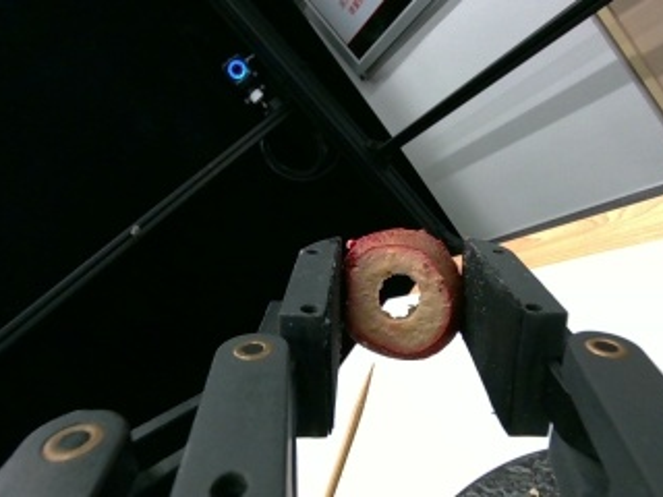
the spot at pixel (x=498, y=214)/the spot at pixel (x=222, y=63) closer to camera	The spot at pixel (x=222, y=63)
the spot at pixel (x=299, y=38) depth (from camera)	5.0 ft
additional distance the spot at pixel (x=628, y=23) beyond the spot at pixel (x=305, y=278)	3.6 ft
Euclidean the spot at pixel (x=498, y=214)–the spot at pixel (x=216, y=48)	3.9 ft
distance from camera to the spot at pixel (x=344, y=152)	5.0 ft
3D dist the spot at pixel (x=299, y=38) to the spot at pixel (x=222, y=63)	0.9 ft
